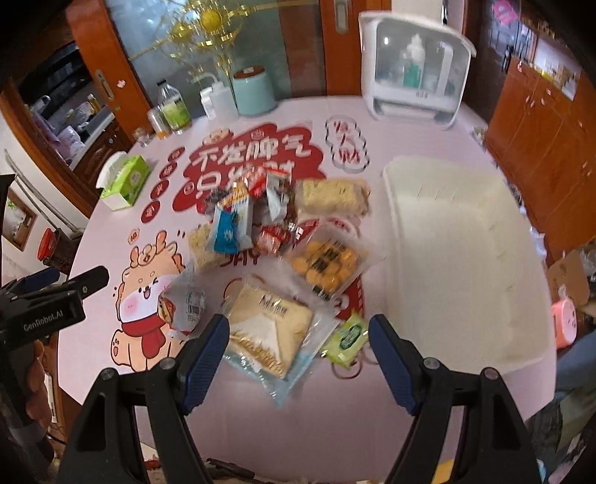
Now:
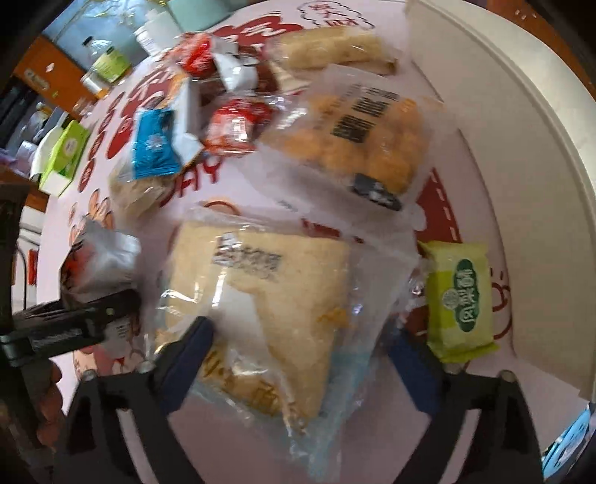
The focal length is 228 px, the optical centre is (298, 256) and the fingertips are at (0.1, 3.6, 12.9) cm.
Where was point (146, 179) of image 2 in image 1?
[220, 253]
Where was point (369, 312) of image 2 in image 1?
[316, 340]
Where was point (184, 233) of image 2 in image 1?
[243, 289]
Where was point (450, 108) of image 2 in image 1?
[375, 251]
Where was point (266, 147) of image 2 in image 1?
[284, 260]
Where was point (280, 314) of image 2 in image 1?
[282, 330]
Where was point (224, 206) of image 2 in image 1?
[259, 278]
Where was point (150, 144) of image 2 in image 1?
[225, 234]
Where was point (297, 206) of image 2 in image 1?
[292, 290]
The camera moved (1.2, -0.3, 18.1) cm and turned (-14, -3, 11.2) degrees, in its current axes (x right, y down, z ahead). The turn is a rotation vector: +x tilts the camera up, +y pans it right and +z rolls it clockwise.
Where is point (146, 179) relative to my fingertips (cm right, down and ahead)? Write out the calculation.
In image 1: (220, 253)
Lens distortion: too large to triangulate
Estimated depth ≈ 14.3 cm
Right of the camera ≈ -12.0 cm
Down from the camera ≈ -6.0 cm
From the fingertips = (right, down, depth) - fingertips = (-12.0, -6.0, 14.3) - (0.1, 3.6, 12.9) = (-12.1, -9.6, 1.4) cm
Between the fingers? no
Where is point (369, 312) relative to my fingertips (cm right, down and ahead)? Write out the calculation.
In image 1: (316, 340)
Lens distortion: too large to triangulate
Estimated depth ≈ 11.1 cm
Right of the camera ≈ 3.6 cm
Down from the camera ≈ 2.9 cm
From the fingertips = (right, down, depth) - fingertips = (3.6, 2.9, 11.1) - (0.1, 3.6, 12.9) = (3.5, -0.7, -1.8) cm
Between the fingers? maybe
